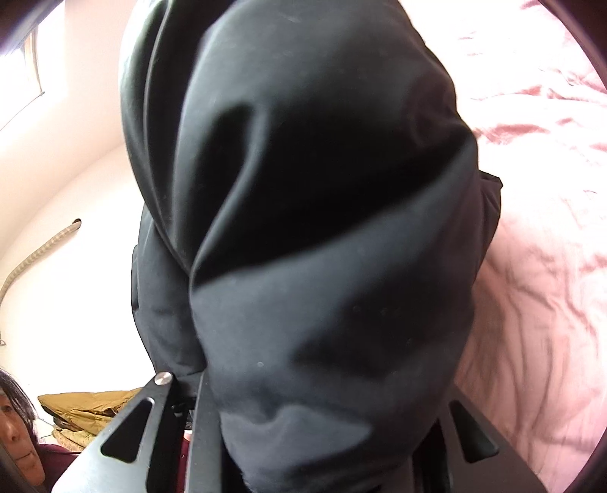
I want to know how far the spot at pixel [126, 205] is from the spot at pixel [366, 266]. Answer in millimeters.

about 1377 millimeters

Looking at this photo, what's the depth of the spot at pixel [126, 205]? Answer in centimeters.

about 99.5 centimeters

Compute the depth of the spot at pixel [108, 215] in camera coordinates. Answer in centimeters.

about 95.7 centimeters

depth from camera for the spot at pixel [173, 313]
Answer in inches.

about 3.7 inches

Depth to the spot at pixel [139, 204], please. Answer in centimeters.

about 101.3 centimeters

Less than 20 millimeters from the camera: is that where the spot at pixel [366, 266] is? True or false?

false

